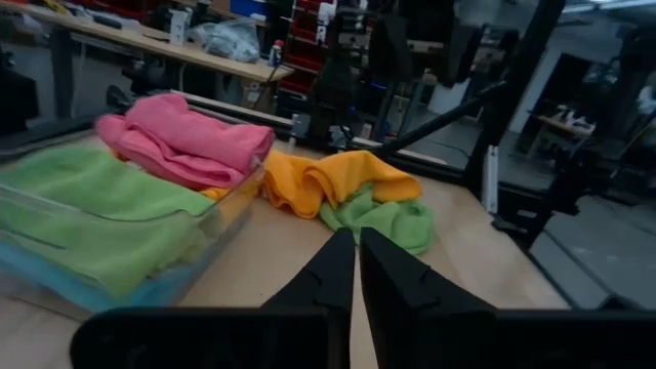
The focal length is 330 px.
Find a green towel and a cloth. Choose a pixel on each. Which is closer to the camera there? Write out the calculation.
Green towel: pixel (402, 219), depth ≈ 46.3 cm
Cloth: pixel (199, 152), depth ≈ 34.4 cm
Comparison: 34.4 < 46.3
Closer to the camera: cloth
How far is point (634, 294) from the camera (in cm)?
253.6
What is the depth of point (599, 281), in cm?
257.7
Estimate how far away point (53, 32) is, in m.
2.134
